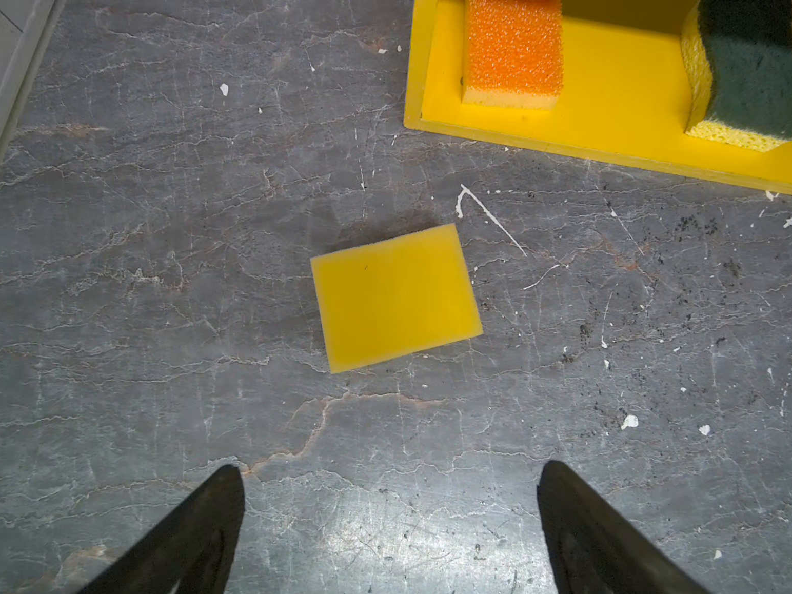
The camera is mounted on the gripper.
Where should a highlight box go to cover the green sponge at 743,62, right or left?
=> Right
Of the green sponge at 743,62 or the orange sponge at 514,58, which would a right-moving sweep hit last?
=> The green sponge
